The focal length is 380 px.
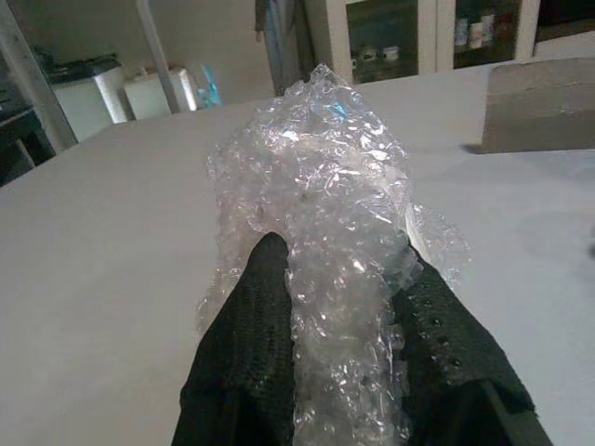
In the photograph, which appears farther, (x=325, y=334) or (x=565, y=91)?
(x=565, y=91)

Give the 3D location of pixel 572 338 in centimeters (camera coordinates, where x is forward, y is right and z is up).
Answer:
(14.6, 10.5, -4.5)

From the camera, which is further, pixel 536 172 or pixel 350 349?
pixel 536 172

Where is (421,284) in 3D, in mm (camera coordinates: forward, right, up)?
(71, 22, -12)

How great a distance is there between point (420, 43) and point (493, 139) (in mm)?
1059

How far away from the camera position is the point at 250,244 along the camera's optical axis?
0.103 m

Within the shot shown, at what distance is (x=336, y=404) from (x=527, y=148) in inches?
11.10

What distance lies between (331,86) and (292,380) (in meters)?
0.082

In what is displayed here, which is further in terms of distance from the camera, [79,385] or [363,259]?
[79,385]

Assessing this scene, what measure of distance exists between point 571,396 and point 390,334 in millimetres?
102

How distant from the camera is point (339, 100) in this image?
0.111 m

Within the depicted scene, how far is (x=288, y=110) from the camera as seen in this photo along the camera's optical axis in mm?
109

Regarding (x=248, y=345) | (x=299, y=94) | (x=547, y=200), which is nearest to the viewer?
(x=248, y=345)

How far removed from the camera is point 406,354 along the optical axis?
6.5cm

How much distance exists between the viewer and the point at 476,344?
0.199ft

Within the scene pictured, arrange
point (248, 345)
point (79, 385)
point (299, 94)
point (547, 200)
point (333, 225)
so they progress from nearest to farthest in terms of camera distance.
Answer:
point (248, 345)
point (333, 225)
point (299, 94)
point (79, 385)
point (547, 200)

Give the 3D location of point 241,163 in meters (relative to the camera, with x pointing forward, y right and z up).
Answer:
(0.109, -0.018, 0.017)

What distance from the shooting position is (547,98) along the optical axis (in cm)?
25.4

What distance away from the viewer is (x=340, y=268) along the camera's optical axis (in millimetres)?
76

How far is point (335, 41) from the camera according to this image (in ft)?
3.739

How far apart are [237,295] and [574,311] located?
0.154 m

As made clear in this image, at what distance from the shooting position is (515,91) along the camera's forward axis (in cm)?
26.1
